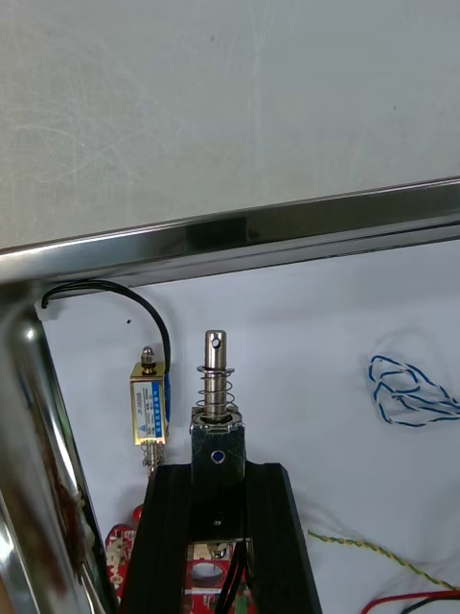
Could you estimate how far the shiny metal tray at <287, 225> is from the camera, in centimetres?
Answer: around 12.0 centimetres
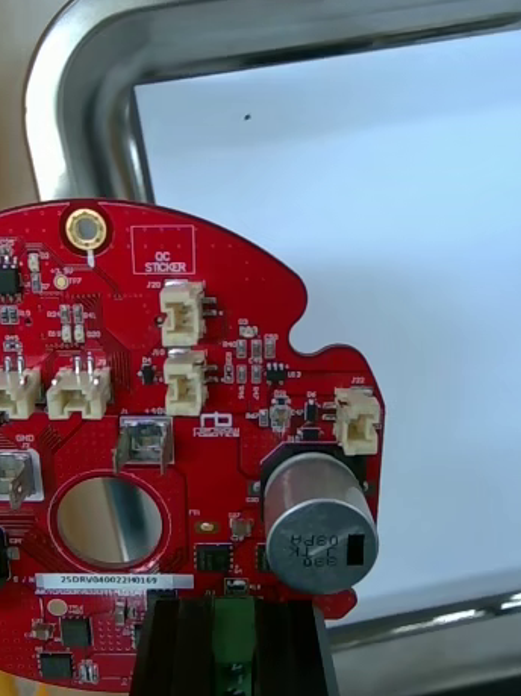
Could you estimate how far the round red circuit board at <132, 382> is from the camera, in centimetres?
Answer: around 9.9 centimetres
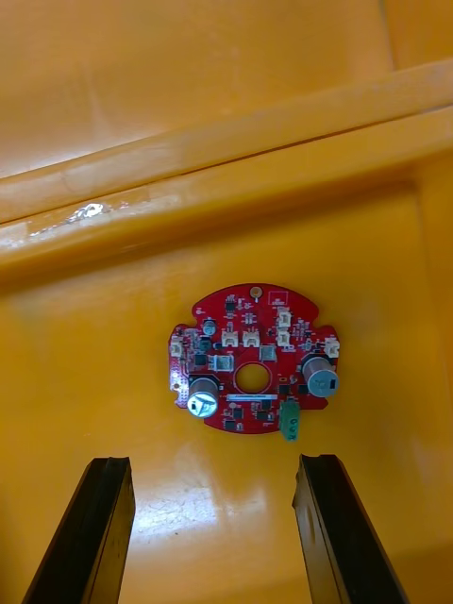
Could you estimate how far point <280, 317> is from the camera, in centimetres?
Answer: around 18.4 centimetres
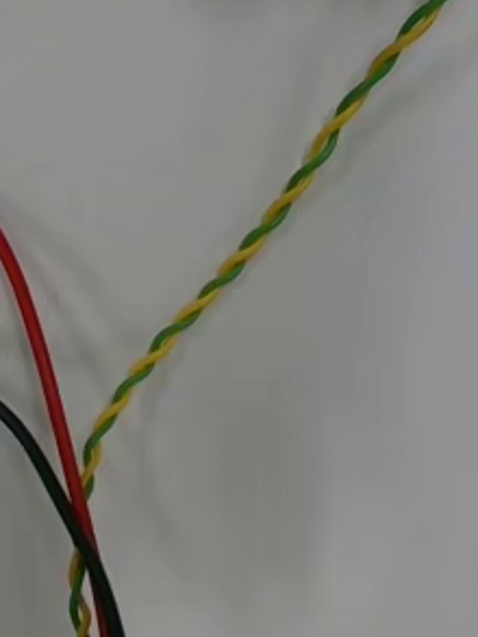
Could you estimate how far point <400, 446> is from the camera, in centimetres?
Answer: around 11.9 centimetres
